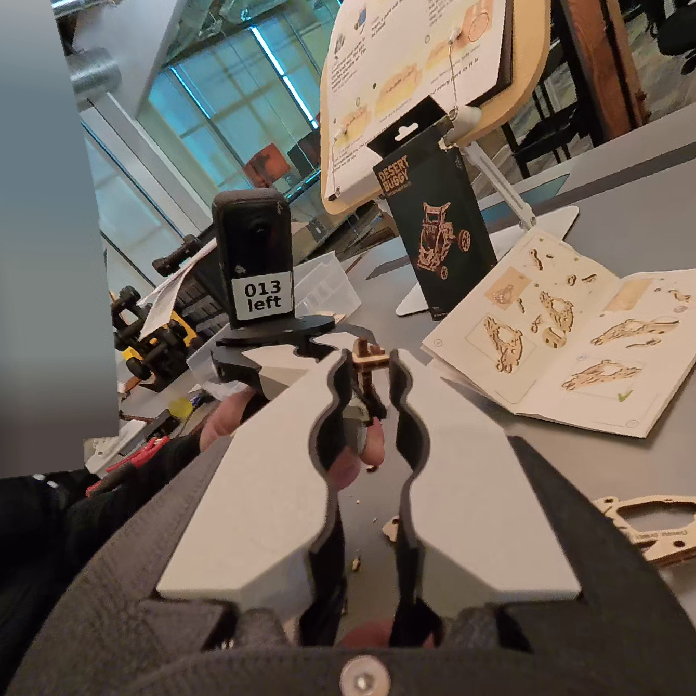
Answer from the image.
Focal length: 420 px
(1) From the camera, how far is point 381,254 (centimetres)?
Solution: Approx. 97.5 centimetres
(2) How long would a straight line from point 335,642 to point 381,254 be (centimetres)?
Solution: Approx. 83.5 centimetres
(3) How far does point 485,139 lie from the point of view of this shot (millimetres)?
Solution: Approx. 3988 millimetres
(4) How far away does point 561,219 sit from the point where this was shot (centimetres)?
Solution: Approx. 51.6 centimetres
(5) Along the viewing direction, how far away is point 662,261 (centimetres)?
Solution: Approx. 33.7 centimetres
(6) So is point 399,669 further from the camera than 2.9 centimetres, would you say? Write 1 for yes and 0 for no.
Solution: 1
